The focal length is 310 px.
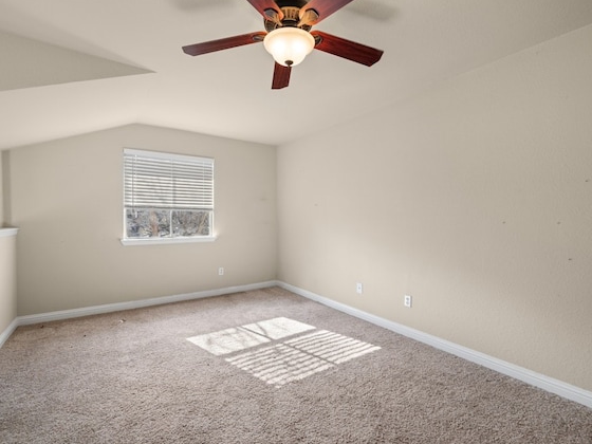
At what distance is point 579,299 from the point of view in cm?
214

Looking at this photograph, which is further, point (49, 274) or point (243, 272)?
point (243, 272)

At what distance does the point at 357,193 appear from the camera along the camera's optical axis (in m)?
3.74

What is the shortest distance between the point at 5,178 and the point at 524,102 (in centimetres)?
485

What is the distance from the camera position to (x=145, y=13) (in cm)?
174

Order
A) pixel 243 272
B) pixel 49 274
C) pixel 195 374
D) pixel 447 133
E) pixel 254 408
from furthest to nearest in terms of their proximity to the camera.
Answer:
pixel 243 272 > pixel 49 274 > pixel 447 133 > pixel 195 374 > pixel 254 408

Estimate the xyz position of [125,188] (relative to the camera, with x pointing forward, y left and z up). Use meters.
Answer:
(3.96, 2.18, 0.42)

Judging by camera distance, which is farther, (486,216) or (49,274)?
(49,274)

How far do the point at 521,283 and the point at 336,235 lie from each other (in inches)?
80.5

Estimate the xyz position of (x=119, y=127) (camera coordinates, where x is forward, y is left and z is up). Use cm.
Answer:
(388, 221, 118)

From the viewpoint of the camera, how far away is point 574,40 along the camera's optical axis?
6.98 feet

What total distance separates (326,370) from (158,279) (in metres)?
2.71

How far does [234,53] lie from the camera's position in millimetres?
2260

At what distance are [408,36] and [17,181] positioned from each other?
157 inches

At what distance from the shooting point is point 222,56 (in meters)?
2.29

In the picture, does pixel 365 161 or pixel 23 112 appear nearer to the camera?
pixel 23 112

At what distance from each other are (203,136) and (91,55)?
2359mm

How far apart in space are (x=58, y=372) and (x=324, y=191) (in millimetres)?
3286

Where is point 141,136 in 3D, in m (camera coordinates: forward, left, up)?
(4.02, 2.01, 1.10)

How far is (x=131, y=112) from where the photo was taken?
133 inches

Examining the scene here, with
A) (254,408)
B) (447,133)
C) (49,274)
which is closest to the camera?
(254,408)

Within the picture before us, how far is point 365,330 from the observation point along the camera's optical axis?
11.0ft

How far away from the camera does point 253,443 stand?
1.70m
